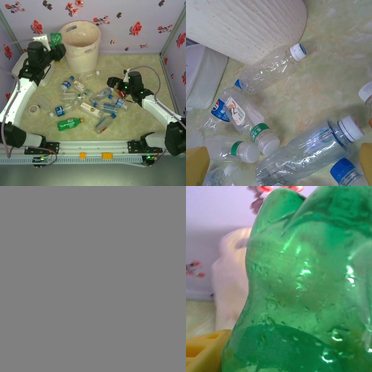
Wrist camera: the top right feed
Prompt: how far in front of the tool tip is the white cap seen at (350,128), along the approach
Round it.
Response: 8 cm

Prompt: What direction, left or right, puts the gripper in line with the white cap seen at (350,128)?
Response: Right

